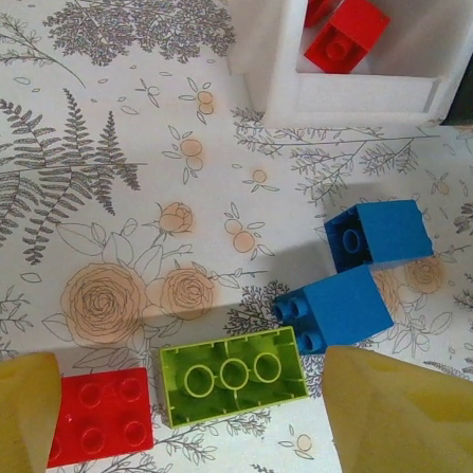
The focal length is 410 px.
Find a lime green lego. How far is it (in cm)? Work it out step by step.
Position in the image: (244, 373)
Endpoints: (164, 388), (299, 360)
Apparent size = √((299 − 164)² + (388 − 360)²) = 138 px
Real size ≈ 6.3 cm
Depth = focal length × real size ÷ apparent size = 410 × 6.3 ÷ 138 = 18.7 cm
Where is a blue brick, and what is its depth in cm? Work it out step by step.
Position in the image: (341, 309)
Endpoints: (294, 328), (380, 295)
Apparent size = √((380 − 294)² + (328 − 295)²) = 92 px
Real size ≈ 4.4 cm
Depth = focal length × real size ÷ apparent size = 410 × 4.4 ÷ 92 = 19.6 cm
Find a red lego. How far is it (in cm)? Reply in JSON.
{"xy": [106, 410], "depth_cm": 16.2}
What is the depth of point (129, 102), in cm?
23.7
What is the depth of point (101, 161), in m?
0.221
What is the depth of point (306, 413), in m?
0.201
